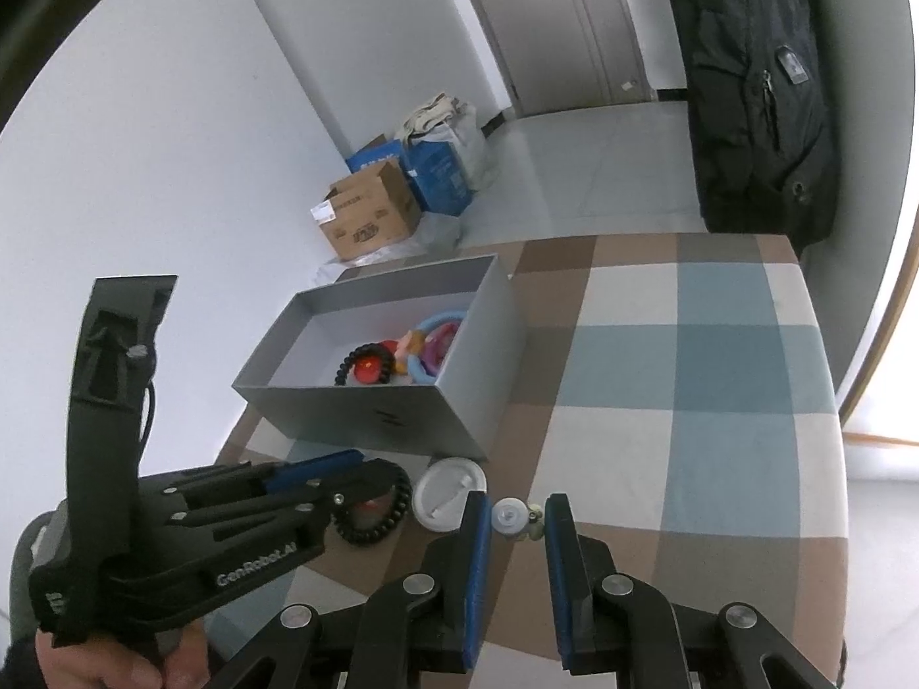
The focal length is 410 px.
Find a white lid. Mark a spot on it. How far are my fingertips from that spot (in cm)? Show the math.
Where the fingertips would meet: at (522, 512), depth ≈ 12.9 cm
White lid: at (440, 493), depth ≈ 20.5 cm
Forward = object depth − fingertip depth = 20.5 − 12.9 = 7.6 cm
Right of the fingertips ≈ -4.2 cm
Down from the fingertips ≈ 1.2 cm
Distance = √(forward² + right² + down²) = √(7.6² + (-4.2)² + 1.2²) = 8.8 cm
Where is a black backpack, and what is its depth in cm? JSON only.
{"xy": [758, 113], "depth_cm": 26.7}
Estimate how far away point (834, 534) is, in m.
0.13
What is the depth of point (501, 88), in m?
1.95
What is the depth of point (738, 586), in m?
0.13
